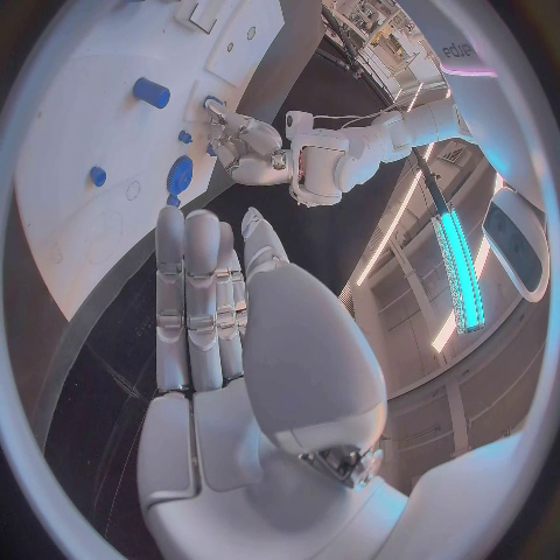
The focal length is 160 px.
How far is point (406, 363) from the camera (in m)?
1.796
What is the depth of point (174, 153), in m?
0.189
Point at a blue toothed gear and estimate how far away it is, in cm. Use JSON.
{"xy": [180, 177], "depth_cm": 22.0}
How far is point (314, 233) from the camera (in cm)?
120.5
